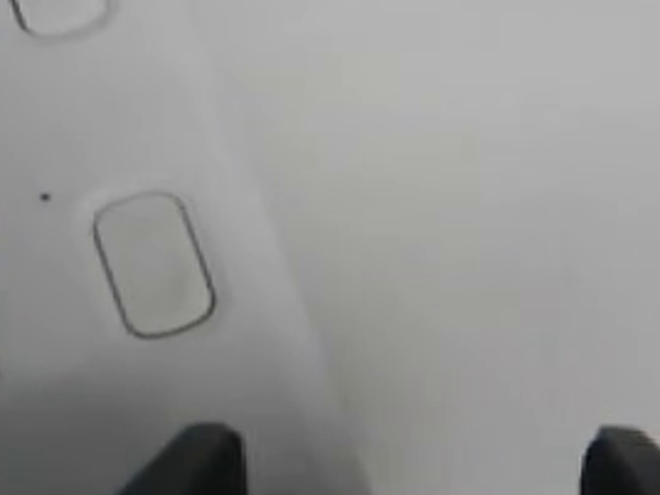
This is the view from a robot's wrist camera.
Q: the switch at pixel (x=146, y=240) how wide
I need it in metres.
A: 0.011
